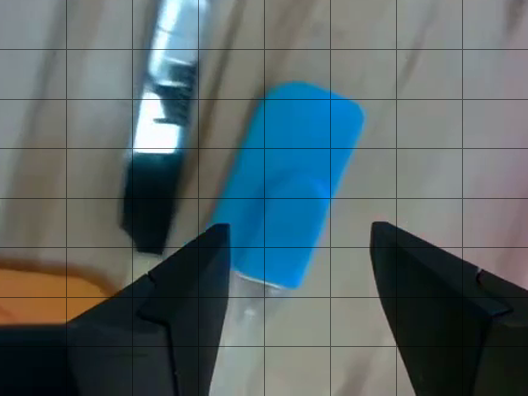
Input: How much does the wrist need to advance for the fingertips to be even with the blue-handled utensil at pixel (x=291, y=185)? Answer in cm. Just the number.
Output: 1.3
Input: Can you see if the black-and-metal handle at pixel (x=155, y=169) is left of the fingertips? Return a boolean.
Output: True
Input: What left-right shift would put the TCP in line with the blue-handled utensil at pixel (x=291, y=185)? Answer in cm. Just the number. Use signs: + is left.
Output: 0.4
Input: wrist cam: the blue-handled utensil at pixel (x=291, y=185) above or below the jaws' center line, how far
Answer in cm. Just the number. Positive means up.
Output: 1.2
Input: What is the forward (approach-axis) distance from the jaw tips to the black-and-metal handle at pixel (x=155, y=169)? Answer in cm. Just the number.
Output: 1.0
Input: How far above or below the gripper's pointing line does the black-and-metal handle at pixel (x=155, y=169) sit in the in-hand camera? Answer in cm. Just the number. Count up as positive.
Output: 1.8
